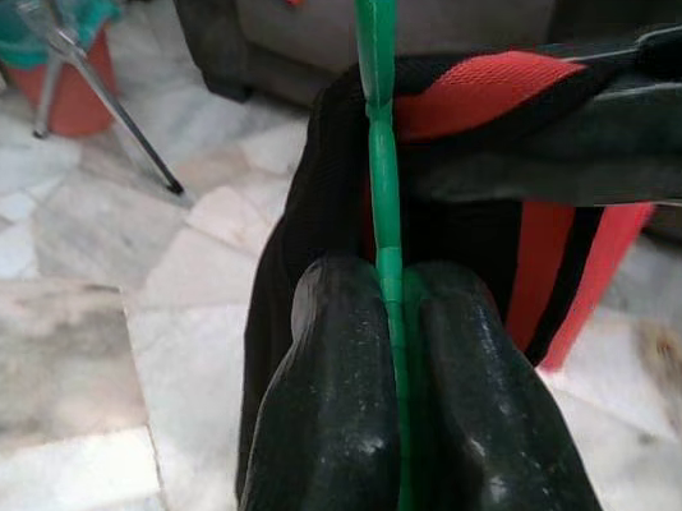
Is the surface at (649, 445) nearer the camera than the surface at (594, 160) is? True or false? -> False
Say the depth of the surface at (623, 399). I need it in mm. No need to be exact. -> 917
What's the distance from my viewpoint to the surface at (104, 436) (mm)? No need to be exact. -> 788
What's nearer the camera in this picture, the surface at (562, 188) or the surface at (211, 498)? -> surface at (562, 188)
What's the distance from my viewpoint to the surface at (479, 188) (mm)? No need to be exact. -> 114
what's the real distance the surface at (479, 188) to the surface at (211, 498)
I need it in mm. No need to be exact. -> 764
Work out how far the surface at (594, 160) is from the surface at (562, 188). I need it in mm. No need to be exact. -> 9
